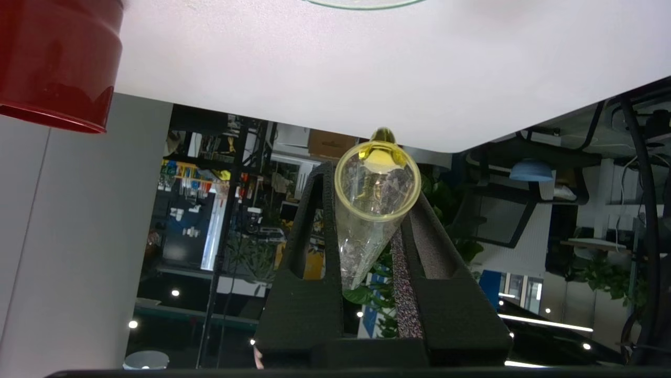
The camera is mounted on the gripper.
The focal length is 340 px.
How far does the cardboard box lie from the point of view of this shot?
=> I'd say 2.538m.
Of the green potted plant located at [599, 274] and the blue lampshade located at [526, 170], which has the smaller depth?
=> The blue lampshade is closer.
